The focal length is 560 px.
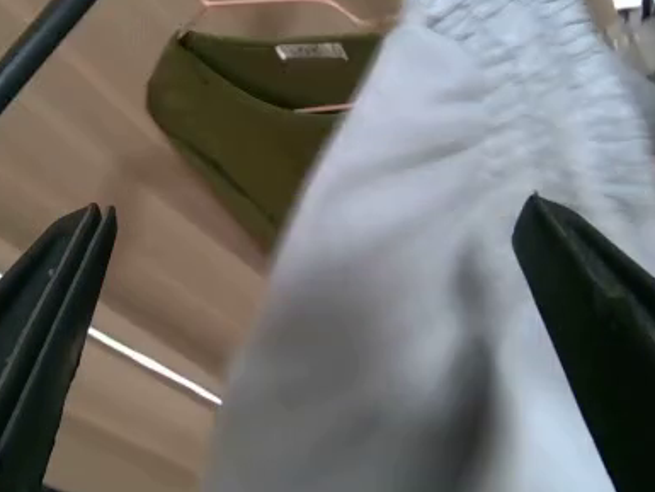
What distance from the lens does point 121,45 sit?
0.588 meters

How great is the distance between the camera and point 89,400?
67.6cm

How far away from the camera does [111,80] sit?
0.589m

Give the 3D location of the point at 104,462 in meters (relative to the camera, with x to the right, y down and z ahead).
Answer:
(-0.301, 0.292, 0.718)

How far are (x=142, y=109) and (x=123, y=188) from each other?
93 millimetres

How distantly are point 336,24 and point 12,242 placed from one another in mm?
524

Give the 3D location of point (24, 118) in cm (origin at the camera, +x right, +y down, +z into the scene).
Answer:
(-30.9, -13.0, 53.3)

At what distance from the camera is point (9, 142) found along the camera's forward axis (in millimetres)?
530

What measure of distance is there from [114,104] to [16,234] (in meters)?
0.178

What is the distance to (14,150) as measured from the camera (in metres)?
0.536

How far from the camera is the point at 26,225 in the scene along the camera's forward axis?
56.5 centimetres

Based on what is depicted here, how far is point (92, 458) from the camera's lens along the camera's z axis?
2.311ft

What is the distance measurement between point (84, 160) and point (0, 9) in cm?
16.7

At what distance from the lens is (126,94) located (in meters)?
0.606

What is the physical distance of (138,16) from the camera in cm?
59.6

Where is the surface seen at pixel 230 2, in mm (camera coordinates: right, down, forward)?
(-121, -302, 674)
